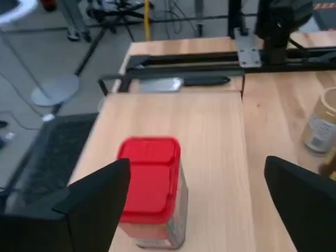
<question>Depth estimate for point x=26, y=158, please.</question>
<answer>58.3in</answer>
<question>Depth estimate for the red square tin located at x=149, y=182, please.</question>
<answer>6.0in</answer>
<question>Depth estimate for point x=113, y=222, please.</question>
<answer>3.3in</answer>
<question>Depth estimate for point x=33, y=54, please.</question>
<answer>97.2in</answer>
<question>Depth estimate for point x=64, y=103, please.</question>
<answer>72.1in</answer>
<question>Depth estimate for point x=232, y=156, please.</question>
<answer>9.8in</answer>
